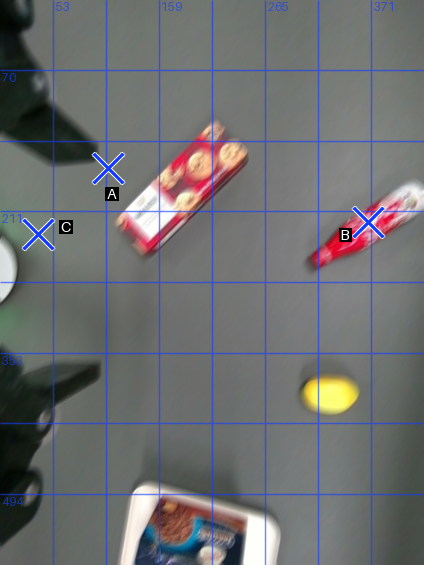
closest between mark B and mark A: Mark B
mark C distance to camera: 0.651m
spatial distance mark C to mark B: 0.577m
